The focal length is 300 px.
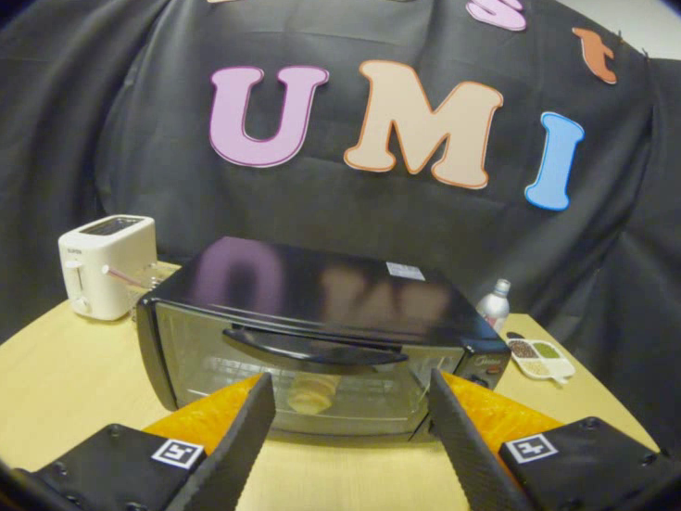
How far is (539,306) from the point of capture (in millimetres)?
806

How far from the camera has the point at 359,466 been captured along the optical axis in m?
0.26

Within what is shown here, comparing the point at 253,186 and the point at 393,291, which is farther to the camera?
the point at 253,186

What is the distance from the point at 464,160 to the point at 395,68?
0.30 meters

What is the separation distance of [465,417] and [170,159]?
2.831 feet

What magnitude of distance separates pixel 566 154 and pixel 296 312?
2.760 ft

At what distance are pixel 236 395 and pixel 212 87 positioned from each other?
2.661 feet

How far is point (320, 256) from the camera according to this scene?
0.40 m

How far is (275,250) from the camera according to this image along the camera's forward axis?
0.39 m

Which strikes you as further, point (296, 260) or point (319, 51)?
point (319, 51)

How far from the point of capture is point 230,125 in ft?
2.13

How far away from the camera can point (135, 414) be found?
26.1cm

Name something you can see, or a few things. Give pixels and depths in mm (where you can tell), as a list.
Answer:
- divided dish (541,360): 481 mm
- small bottle (495,302): 484 mm
- black toaster oven (311,330): 218 mm
- pale wooden table (61,376)
- white toaster (106,265): 388 mm

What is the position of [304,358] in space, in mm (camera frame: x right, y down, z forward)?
(-25, 80, 194)

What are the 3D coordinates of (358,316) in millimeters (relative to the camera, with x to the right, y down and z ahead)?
(15, 59, 250)

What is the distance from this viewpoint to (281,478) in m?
0.23

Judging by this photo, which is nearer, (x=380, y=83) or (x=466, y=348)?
(x=466, y=348)

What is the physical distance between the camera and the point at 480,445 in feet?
0.23
